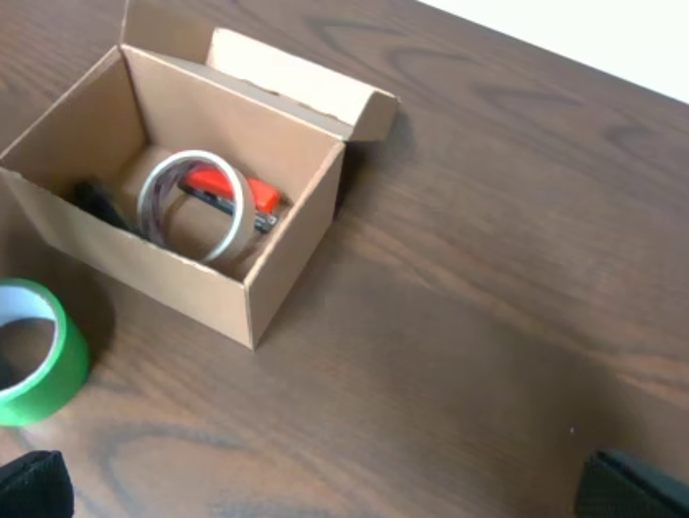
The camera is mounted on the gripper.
The green tape roll at column 0, row 302 is located 35.5 cm from the end effector's fingertips.
